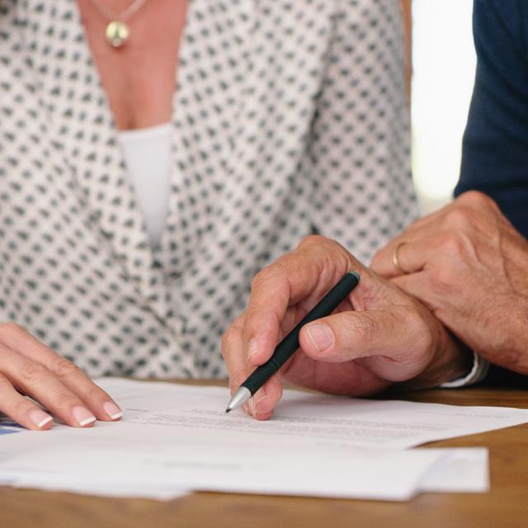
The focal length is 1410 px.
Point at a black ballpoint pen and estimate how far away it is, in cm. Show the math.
Location: (293, 341)
Edges: (227, 412), (357, 273)
Size in pixels = √((357 − 227)² + (412 − 273)²) = 190 px
True size ≈ 11.7 cm
Depth = focal length × true size / size in pixels = 1410 × 11.7 / 190 = 86.8 cm
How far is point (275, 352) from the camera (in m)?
0.864
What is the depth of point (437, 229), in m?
1.033
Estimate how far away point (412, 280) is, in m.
1.008
